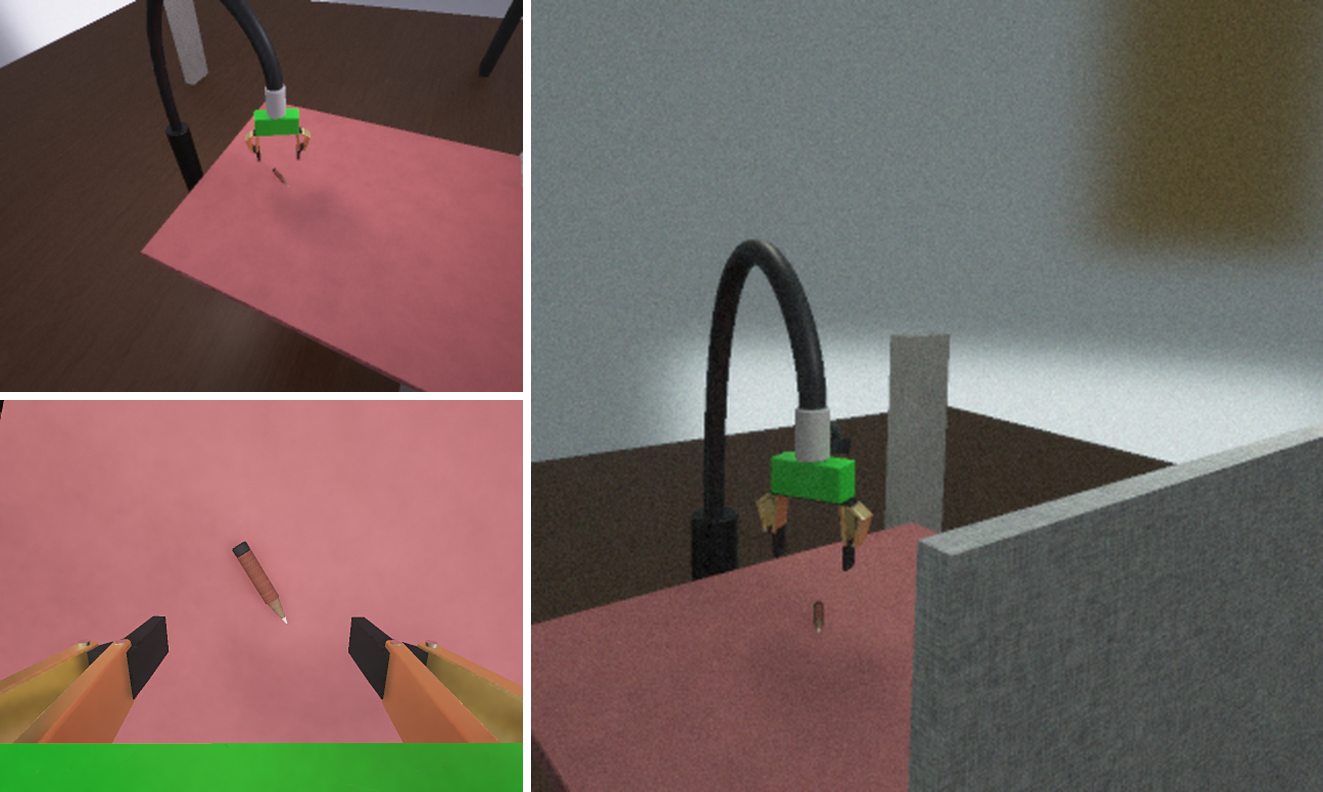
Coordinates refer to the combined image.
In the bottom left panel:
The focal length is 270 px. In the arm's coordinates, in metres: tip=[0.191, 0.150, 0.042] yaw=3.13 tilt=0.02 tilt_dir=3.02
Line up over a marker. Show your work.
Marker: at (258, 578)
Spot straight below the gripper: (257, 591)
Error right in the image ≈ 0.002 m
Error up in the image ≈ 0.016 m
Image right, in the arm's axes = (cos(yaw), sin(yaw)) = (cos(3.13), sin(3.13)) = (-1.000, 0.012)
Image up, in the arm's axes = (-sin(yaw), cos(yaw)) = (-0.012, -1.000)
Move = error right × image right + error up × image up = 0.002 × (-1.000, 0.012) + 0.016 × (-0.012, -1.000) = (-0.002, -0.016) m
Target = tip + move = (0.191, 0.150) + (-0.002, -0.016) = (0.189, 0.134) m
Distance to move = √((-0.002)² + (-0.016)²) = 0.016 m
Already lined up (within 0.02 m)? 0.016 < 0.02, so yes
